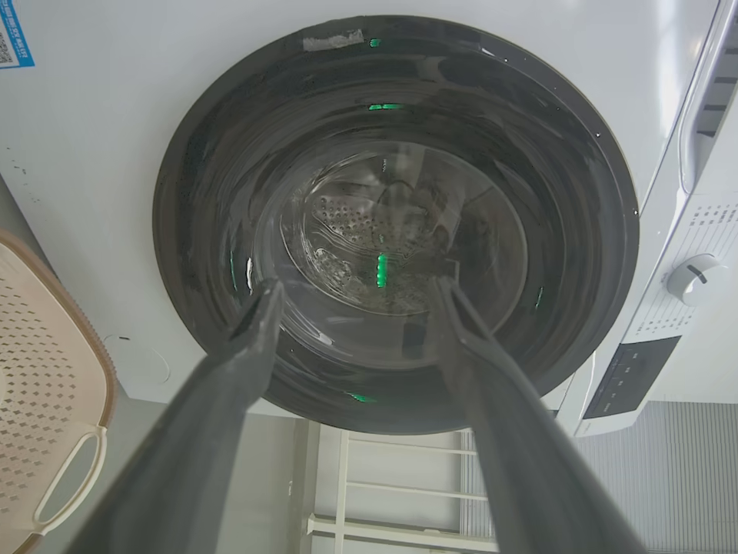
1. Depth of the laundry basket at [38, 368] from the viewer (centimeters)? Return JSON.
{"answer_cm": 43.9}
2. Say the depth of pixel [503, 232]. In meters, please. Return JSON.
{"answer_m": 0.398}
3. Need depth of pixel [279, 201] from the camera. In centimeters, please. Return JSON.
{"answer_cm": 40.0}
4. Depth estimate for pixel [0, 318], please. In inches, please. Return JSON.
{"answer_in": 15.4}
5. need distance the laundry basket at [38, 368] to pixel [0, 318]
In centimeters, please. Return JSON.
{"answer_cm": 8.1}
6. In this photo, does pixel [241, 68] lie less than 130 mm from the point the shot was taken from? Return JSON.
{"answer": false}
